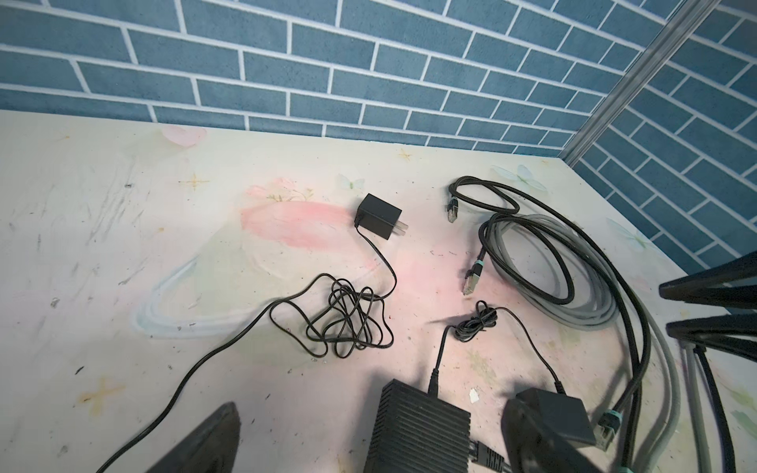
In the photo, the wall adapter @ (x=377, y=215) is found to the right of the gripper.
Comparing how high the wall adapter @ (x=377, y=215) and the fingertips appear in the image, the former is higher.
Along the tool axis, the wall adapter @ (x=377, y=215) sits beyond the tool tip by 247 millimeters.
